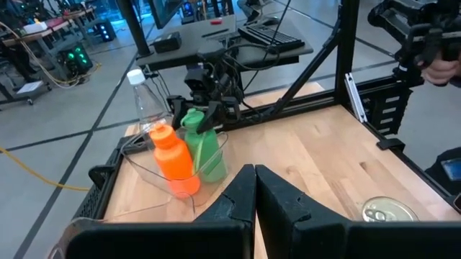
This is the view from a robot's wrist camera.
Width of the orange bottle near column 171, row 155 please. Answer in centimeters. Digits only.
6.6
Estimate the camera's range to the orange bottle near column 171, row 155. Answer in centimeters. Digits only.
47.8
